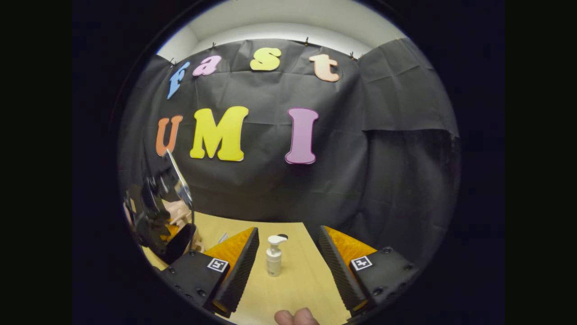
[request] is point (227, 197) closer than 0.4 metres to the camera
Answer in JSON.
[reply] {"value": false}
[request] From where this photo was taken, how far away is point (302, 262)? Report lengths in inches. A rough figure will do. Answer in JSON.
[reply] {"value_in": 16}
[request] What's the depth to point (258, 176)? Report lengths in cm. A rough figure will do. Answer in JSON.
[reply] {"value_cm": 70}
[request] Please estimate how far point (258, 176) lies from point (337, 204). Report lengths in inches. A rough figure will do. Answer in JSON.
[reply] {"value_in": 20}
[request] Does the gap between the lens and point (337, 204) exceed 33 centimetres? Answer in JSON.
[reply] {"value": true}
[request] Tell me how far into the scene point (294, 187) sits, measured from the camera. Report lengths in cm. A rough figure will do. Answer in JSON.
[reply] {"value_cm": 76}
